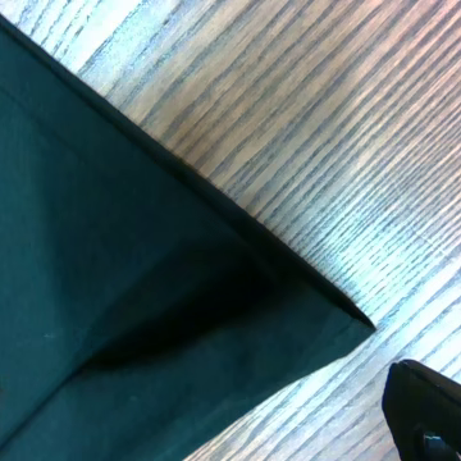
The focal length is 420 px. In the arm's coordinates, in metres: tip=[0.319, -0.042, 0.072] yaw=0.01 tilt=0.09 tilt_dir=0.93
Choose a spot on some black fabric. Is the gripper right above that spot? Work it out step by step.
Black fabric: pixel (8, 236)
Going straight down, the gripper lands at: (181, 245)
Offset right in the picture ≈ -0.069 m
Offset up in the picture ≈ 0.005 m
Picture right, in the arm's axes = (cos(yaw), sin(yaw)) = (cos(0.01), sin(0.01)) = (1.000, 0.010)
Picture up, in the arm's axes = (-sin(yaw), cos(yaw)) = (-0.010, 1.000)
Move = offset right · picture right + offset up · picture up = -0.069 · (1.000, 0.010) + 0.005 · (-0.010, 1.000) = (-0.069, 0.004) m
Target = tip + move = (0.319, -0.042) + (-0.069, 0.004) = (0.250, -0.038) m
Length of the move = √((-0.069)² + 0.004²) = 0.069 m
Lined up (within 0.02 m)? 0.069 ≥ 0.02, so no
